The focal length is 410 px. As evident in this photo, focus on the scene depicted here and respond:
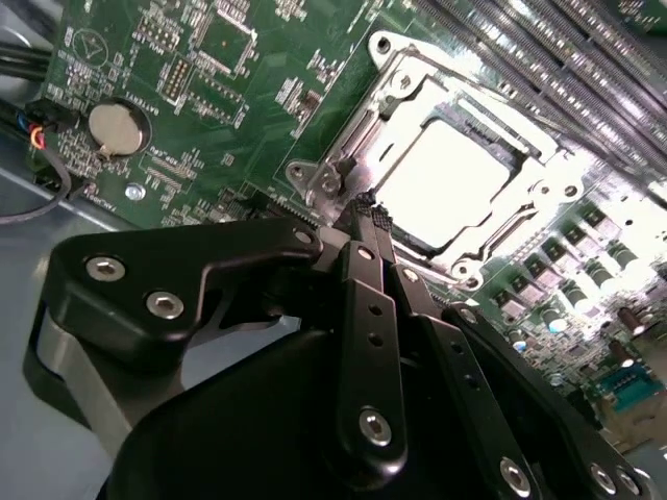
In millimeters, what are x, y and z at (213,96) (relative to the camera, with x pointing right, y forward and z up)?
(-44, 151, 56)

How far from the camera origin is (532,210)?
0.540ft

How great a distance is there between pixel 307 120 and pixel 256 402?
11.4cm

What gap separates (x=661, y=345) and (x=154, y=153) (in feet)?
0.80

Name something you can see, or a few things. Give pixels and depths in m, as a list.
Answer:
- thin silvery metal cpu cover (444, 181): 0.157 m

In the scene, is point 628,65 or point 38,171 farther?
point 38,171

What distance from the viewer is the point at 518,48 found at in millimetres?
136

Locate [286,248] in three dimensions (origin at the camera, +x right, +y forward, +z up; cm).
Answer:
(-1.2, 10.4, 0.0)

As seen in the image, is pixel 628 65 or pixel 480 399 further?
pixel 628 65

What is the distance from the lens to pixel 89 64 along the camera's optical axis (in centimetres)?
14.7

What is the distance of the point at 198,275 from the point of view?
0.08 meters

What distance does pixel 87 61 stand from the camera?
147 mm

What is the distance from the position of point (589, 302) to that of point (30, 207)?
241 millimetres

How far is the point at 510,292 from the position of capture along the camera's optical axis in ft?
0.62

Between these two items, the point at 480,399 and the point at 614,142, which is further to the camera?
the point at 614,142

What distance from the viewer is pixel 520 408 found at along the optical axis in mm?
94

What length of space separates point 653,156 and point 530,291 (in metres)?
0.07

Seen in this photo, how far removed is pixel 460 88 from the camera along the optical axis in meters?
0.14
